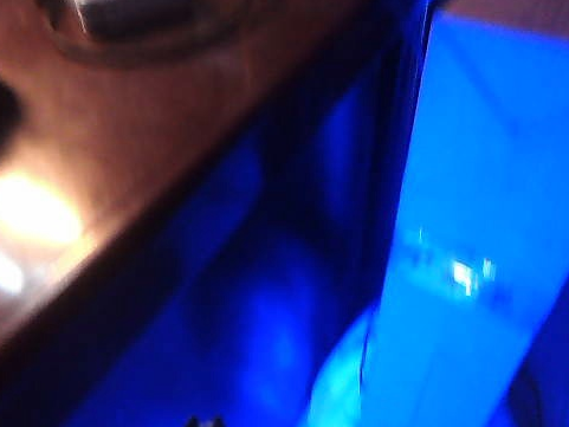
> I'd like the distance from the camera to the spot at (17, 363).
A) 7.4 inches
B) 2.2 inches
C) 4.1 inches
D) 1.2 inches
A
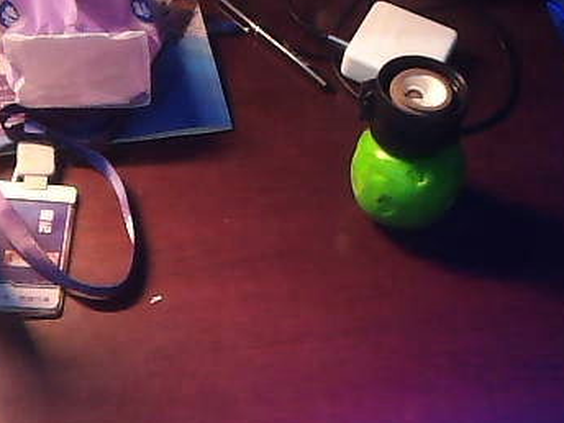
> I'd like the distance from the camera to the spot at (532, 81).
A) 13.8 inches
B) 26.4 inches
B
